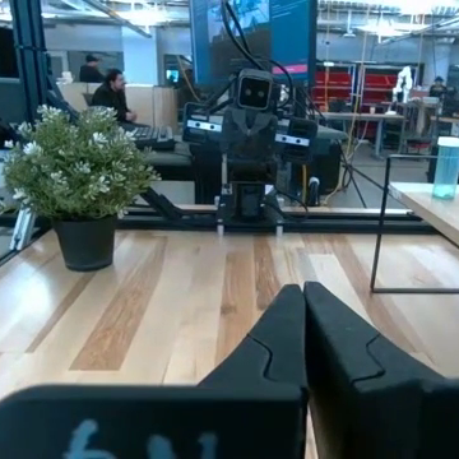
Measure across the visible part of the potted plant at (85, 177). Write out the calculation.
Real span ~ 15.0 cm
Endpoints: (39, 214), (131, 142)
Span in the image = sqrt((131 - 39)**2 + (214 - 142)**2) = 117 px
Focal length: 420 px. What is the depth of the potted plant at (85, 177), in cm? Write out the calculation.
Depth = focal length * real span / span in the image = 420 * 15.0 / 117 = 53.8 cm
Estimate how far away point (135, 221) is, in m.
0.766
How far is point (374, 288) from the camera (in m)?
0.552
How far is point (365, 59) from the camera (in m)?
4.266
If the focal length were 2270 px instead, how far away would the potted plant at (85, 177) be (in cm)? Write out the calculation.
Depth = focal length * real span / span in the image = 2270 * 15.0 / 117 = 291.0 cm
